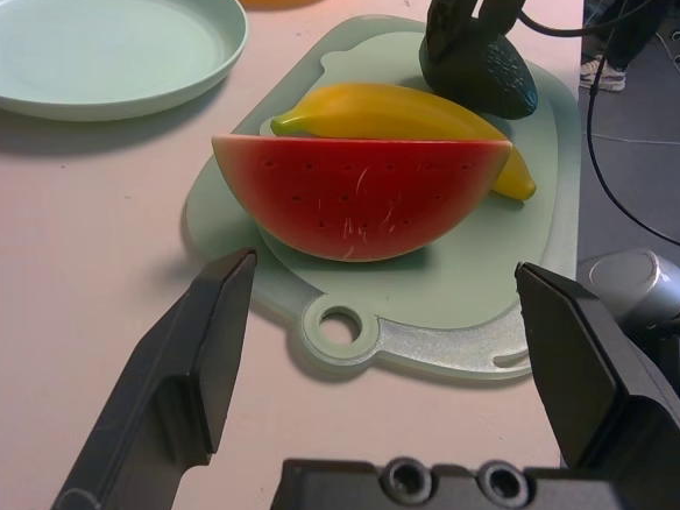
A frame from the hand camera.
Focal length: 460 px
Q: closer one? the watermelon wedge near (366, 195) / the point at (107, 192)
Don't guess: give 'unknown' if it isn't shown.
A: watermelon wedge near (366, 195)
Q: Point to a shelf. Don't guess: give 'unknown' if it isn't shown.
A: unknown
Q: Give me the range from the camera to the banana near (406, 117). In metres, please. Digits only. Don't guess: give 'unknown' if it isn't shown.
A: 0.287
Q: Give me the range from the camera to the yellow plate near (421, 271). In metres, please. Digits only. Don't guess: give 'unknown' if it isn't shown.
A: unknown
